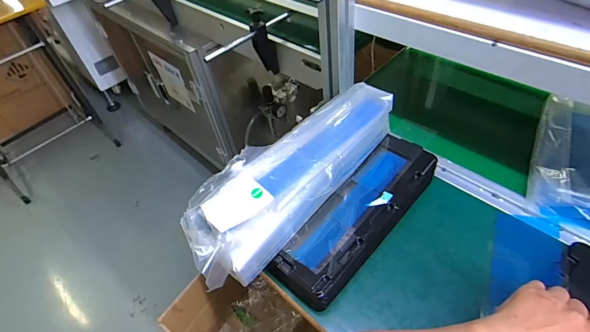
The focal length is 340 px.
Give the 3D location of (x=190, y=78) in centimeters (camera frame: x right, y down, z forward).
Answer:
(-30.7, -25.7, 101.2)

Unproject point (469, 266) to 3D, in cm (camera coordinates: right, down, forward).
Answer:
(22.8, 13.2, 44.7)

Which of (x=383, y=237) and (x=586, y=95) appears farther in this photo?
(x=383, y=237)

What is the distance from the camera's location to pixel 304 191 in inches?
16.91

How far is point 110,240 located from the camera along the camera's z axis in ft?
4.507

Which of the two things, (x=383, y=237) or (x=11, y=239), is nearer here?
(x=383, y=237)

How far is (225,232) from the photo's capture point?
1.232 ft

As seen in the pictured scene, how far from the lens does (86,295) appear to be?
1.212 metres

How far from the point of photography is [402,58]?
0.868 m

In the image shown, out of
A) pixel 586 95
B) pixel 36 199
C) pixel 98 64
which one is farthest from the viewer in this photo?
pixel 98 64

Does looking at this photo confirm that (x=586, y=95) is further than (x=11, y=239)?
No

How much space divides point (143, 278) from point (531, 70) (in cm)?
128.6

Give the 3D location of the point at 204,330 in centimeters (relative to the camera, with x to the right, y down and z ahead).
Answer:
(-26.7, 48.6, 100.8)

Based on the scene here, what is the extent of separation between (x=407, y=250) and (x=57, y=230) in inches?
59.07

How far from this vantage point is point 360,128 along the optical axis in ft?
1.507

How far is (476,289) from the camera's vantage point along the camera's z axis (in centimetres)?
42.8

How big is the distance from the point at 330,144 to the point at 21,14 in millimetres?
1654

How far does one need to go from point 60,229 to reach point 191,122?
29.46 inches

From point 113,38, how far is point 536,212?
1.512m

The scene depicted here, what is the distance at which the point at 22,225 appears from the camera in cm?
145.1

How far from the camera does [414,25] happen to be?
47.2cm

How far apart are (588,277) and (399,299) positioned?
219 millimetres

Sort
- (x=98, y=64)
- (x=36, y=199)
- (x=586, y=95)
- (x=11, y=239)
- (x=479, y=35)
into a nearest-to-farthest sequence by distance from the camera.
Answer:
(x=586, y=95) < (x=479, y=35) < (x=11, y=239) < (x=36, y=199) < (x=98, y=64)
